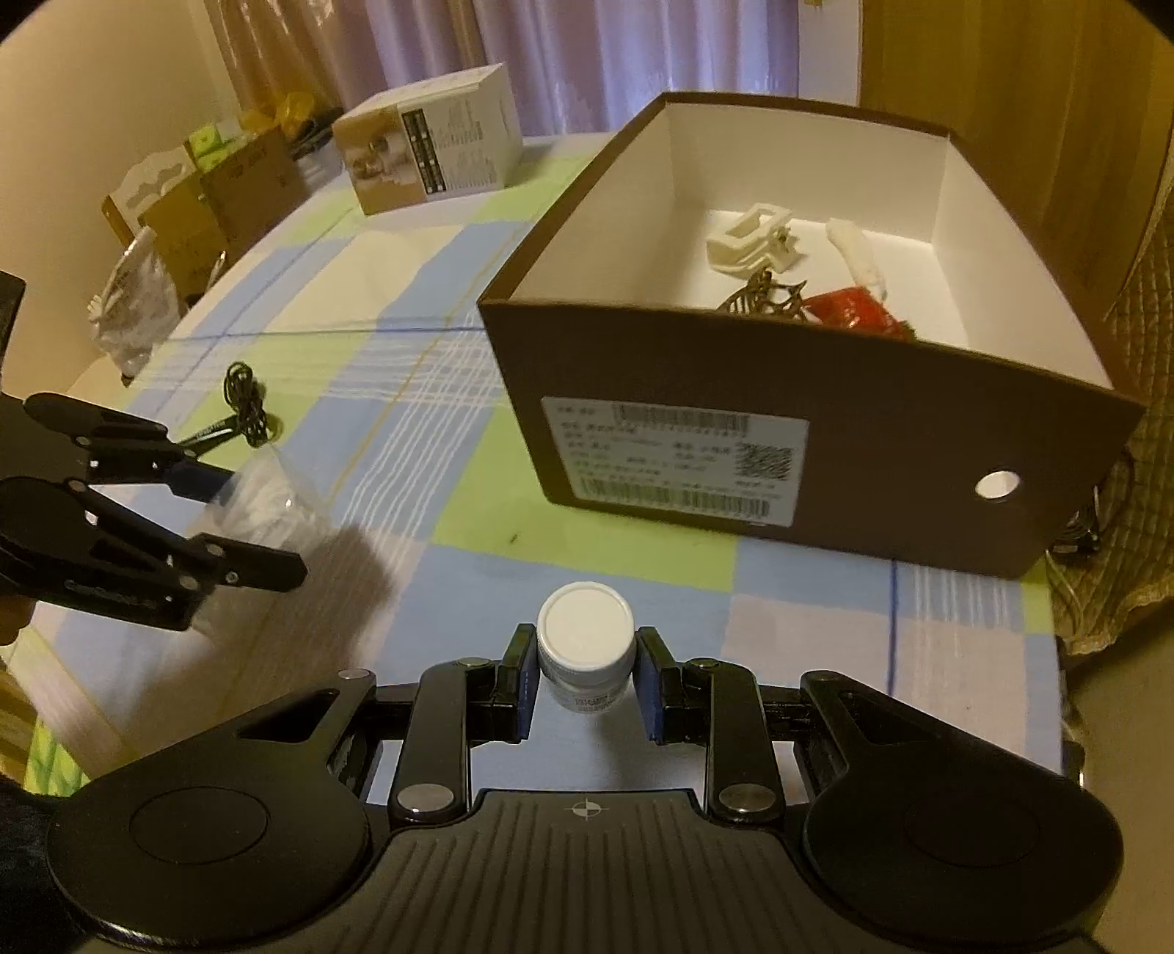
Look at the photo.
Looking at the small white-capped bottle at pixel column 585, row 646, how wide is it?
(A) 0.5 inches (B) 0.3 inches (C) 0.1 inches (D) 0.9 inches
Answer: D
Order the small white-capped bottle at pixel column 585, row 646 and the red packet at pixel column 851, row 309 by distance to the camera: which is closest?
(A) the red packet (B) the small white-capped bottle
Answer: B
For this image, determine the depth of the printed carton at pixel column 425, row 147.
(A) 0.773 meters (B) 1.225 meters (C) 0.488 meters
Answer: C
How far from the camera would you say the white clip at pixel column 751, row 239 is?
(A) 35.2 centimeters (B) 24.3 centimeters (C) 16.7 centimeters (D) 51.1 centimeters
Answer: A
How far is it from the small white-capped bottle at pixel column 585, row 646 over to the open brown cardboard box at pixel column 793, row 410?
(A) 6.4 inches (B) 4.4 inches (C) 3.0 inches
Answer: B
